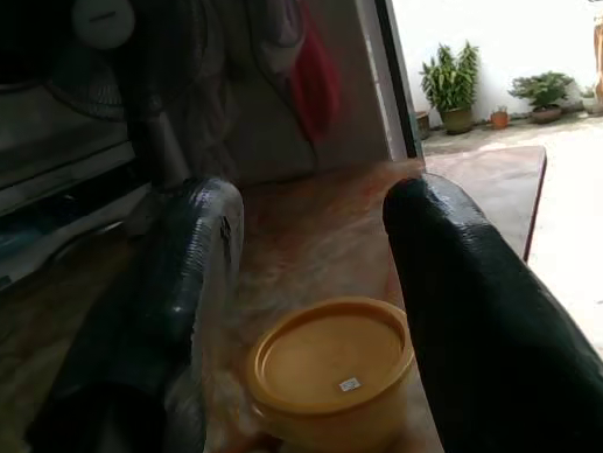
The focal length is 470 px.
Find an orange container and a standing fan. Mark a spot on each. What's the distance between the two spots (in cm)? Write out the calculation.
Orange container: at (332, 367), depth ≈ 34.3 cm
Standing fan: at (124, 26), depth ≈ 81.1 cm
Offset in the image plane ≈ 50.3 cm
Depth offset = 81.1 - 34.3 = 46.8 cm
Distance = sqrt(offset in the image plane^2 + depth offset^2) = sqrt(50.3^2 + 46.8^2) = 68.7 cm
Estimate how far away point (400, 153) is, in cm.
109.1
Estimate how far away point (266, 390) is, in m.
0.326
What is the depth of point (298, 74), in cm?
105.8
